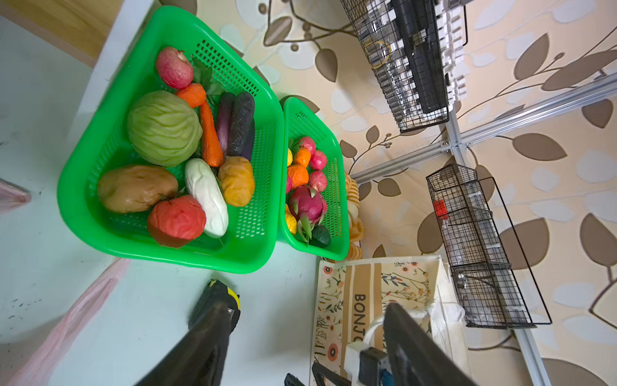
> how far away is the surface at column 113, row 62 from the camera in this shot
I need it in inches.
7.0 inches.
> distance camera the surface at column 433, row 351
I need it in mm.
Around 66 millimetres.
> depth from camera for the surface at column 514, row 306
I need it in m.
About 0.514 metres.
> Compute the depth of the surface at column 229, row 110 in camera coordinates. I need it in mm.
The depth is 437 millimetres.
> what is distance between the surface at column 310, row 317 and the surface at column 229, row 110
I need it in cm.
About 48.6 centimetres.
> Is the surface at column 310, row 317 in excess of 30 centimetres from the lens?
yep
